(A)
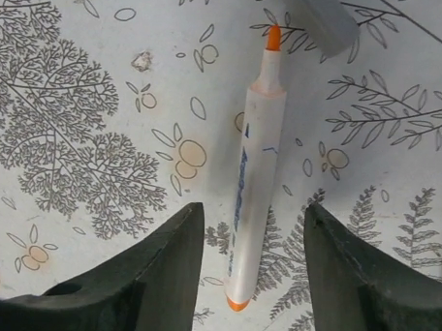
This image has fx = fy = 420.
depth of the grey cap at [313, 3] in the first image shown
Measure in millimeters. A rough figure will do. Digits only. 119
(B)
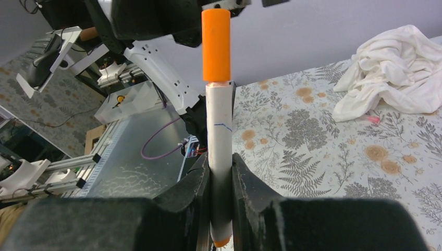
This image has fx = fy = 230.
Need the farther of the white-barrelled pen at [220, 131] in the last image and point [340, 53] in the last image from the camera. point [340, 53] in the last image
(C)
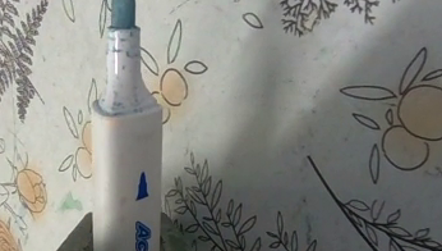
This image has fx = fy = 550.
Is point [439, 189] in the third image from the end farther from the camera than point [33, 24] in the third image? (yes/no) No.
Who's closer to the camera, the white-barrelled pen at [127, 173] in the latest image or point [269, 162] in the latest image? white-barrelled pen at [127, 173] in the latest image
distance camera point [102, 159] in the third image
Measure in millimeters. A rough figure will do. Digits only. 89
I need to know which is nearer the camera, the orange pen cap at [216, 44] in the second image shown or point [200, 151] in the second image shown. orange pen cap at [216, 44] in the second image shown
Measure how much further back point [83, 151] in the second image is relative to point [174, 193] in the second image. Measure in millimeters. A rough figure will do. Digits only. 2115
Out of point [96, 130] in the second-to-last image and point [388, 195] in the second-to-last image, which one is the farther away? point [96, 130] in the second-to-last image
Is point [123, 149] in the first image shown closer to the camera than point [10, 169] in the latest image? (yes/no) Yes.
